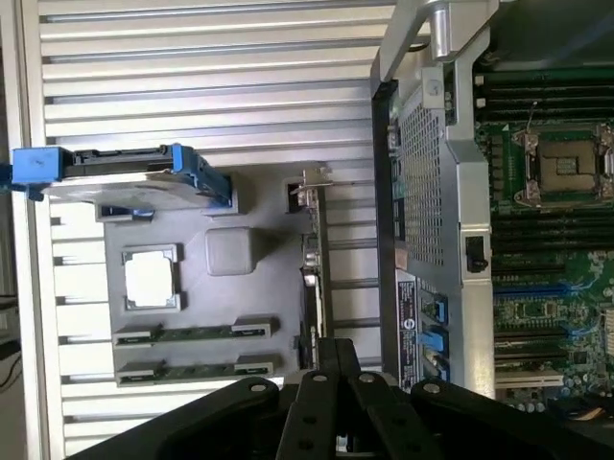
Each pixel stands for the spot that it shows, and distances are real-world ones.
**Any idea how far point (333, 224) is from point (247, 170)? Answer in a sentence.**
The segment joining point (333, 224) and point (247, 170) has a length of 3.9 in.

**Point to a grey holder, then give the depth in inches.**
(258, 205), 14.4 in

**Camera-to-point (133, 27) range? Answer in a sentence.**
In this image, the depth of point (133, 27) is roughly 14.8 in.

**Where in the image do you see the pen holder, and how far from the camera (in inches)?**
The camera can't see the pen holder from here.

